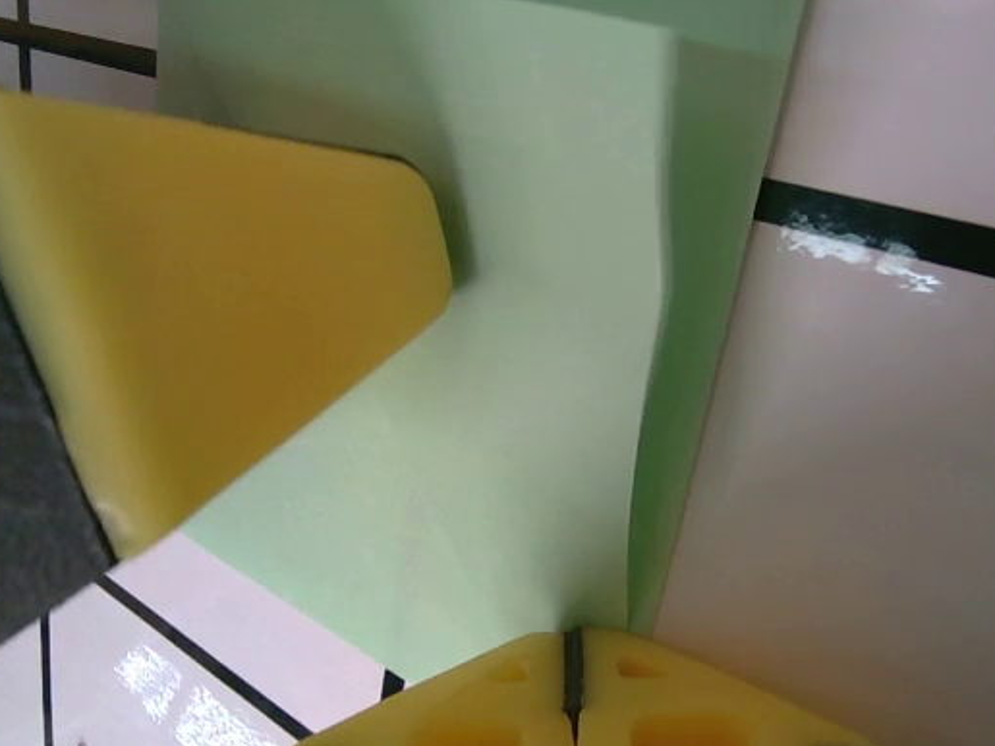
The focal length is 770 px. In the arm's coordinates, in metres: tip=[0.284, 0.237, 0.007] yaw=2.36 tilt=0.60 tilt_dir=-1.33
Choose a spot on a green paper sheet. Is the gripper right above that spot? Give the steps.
Green paper sheet: pixel (580, 80)
Going straight down, the gripper lands at: (583, 668)
Offset right in the picture ≈ 0.003 m
Offset up in the picture ≈ 0.068 m
Picture right, in the arm's axes = (cos(yaw), sin(yaw)) = (cos(2.36), sin(2.36)) = (-0.710, 0.704)
Picture up, in the arm's axes = (-sin(yaw), cos(yaw)) = (-0.704, -0.710)
Move = offset right · picture right + offset up · picture up = 0.003 · (-0.710, 0.704) + 0.068 · (-0.704, -0.710) = (-0.050, -0.046) m
Target = tip + move = (0.284, 0.237) + (-0.050, -0.046) = (0.234, 0.191) m
Length of the move = √((-0.050)² + (-0.046)²) = 0.068 m
Lined up (within 0.02 m)? 0.068 ≥ 0.02, so no
